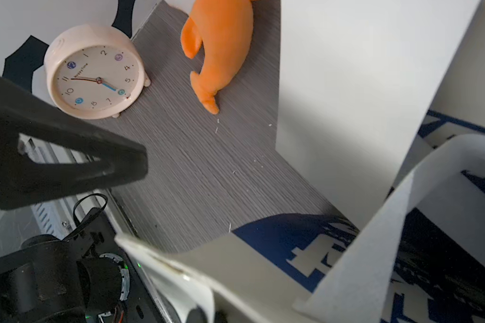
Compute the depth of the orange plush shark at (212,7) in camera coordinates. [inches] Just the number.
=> 14.3
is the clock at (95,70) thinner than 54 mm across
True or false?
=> false
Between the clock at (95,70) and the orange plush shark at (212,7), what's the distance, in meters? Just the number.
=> 0.171
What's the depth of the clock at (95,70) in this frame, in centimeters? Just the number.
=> 41.5
